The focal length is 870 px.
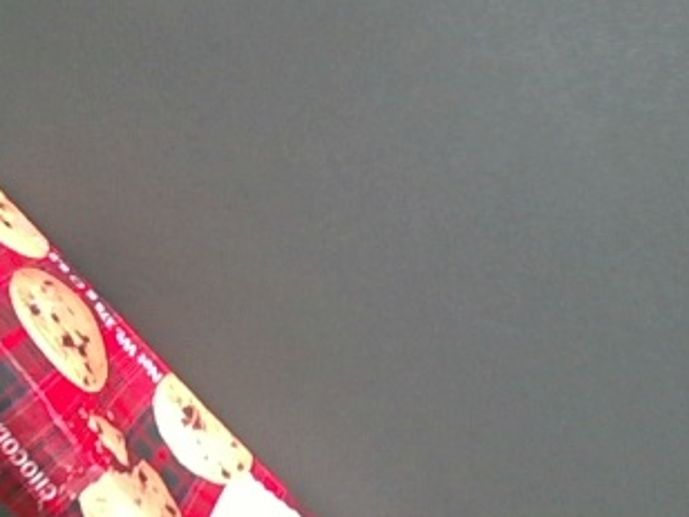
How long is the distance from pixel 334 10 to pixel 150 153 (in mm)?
81

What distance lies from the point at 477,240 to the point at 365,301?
0.045 meters

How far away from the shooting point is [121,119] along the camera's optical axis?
1.041 feet

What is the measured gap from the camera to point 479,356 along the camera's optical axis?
32.9 centimetres

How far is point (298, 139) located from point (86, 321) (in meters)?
0.100

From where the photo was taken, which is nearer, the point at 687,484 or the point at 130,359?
the point at 130,359

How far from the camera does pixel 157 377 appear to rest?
31.6 centimetres

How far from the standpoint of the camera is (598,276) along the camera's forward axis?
0.327m

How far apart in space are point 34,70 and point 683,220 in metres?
0.236

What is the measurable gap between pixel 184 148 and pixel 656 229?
0.554ft

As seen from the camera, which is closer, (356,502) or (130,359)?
(130,359)

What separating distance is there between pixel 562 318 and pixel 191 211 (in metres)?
0.140

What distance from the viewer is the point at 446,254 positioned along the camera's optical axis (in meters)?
0.325

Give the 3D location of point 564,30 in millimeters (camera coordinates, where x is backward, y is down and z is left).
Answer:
(-320, -76, -72)

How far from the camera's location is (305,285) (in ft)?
1.065

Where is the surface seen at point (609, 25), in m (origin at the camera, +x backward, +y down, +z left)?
(-0.320, -0.076, -0.087)

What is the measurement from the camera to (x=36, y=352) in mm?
253

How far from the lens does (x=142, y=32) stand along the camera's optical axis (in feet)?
1.033

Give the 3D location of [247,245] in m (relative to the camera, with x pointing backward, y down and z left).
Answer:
(-0.323, -0.005, 0.036)

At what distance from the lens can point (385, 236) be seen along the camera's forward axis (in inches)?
12.76
